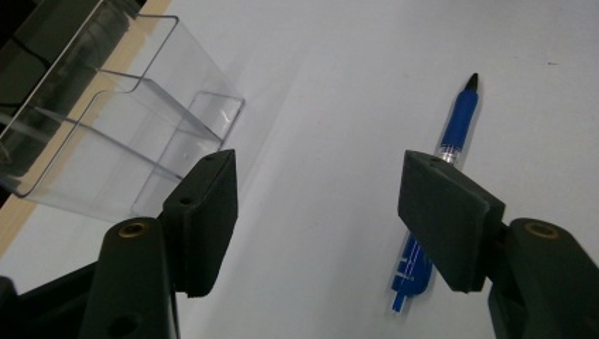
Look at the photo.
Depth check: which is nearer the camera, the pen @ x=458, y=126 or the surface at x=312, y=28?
pen @ x=458, y=126
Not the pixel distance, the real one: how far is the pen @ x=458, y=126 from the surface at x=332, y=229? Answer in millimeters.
94
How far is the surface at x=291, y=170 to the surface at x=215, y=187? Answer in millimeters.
126
